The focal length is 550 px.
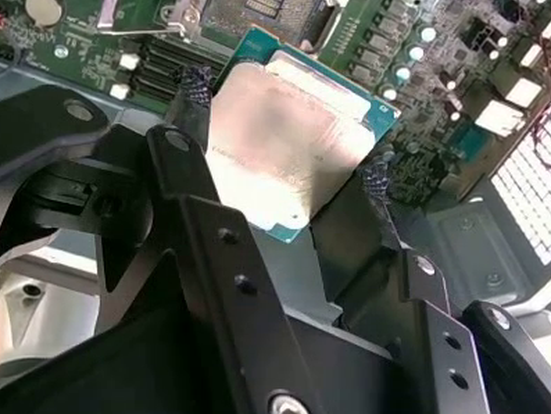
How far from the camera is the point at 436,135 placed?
0.361 m

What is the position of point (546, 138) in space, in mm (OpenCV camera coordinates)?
(146, -37, 307)

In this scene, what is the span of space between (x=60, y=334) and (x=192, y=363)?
35.1 centimetres

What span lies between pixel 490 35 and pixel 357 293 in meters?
0.247

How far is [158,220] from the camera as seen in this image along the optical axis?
0.306ft

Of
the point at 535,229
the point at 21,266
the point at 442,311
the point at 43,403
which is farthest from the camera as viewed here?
the point at 535,229

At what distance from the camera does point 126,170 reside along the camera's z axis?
0.104 metres

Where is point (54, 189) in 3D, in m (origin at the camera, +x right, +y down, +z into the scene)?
(-0.041, -0.003, 0.099)

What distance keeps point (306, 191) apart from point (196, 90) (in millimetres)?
40

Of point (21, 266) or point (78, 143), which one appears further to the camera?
point (21, 266)

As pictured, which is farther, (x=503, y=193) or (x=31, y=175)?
(x=503, y=193)

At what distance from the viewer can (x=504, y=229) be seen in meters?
0.313

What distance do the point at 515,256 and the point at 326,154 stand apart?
0.637ft

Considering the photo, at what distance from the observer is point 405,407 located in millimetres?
83

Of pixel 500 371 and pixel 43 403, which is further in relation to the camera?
pixel 500 371

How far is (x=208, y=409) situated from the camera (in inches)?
2.62

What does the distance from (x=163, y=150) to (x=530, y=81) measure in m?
0.270

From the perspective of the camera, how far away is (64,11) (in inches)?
11.80

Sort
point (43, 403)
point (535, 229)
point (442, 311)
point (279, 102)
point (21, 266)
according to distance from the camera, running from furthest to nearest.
point (535, 229) > point (21, 266) > point (279, 102) > point (442, 311) > point (43, 403)

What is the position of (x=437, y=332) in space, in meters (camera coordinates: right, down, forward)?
(0.027, 0.021, 0.095)

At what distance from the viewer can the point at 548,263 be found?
0.280m

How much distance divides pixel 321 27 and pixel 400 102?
0.071 meters

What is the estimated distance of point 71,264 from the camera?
217 mm
